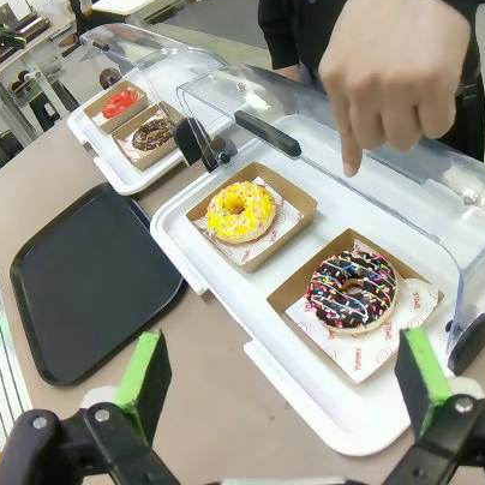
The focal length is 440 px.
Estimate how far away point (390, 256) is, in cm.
44.9
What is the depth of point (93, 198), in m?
0.793
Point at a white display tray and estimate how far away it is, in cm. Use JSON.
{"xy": [363, 418], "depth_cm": 36.2}
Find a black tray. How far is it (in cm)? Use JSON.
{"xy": [93, 277], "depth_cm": 65.8}
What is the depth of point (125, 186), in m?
0.740
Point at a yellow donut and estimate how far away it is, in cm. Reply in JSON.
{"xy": [243, 211], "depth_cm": 56.9}
